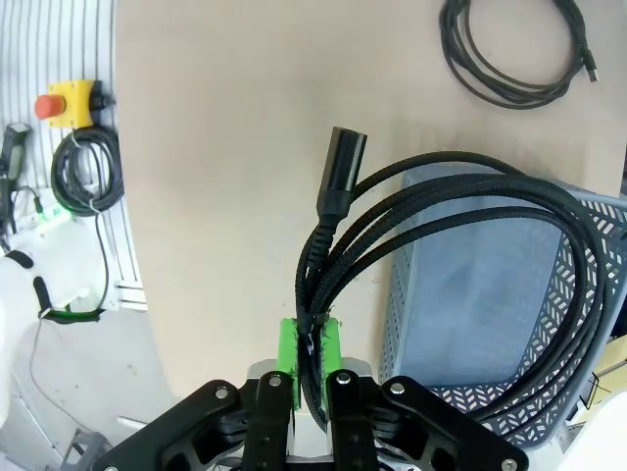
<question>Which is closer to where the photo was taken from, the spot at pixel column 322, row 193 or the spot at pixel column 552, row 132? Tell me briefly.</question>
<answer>The spot at pixel column 322, row 193 sits closer.</answer>
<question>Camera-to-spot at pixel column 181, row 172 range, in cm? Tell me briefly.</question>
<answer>Maybe 35.4 cm.</answer>
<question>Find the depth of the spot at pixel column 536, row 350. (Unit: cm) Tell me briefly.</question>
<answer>The depth is 37.6 cm.</answer>
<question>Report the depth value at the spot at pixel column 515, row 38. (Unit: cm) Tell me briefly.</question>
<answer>About 27.3 cm.</answer>
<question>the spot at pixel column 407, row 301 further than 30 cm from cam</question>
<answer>no</answer>
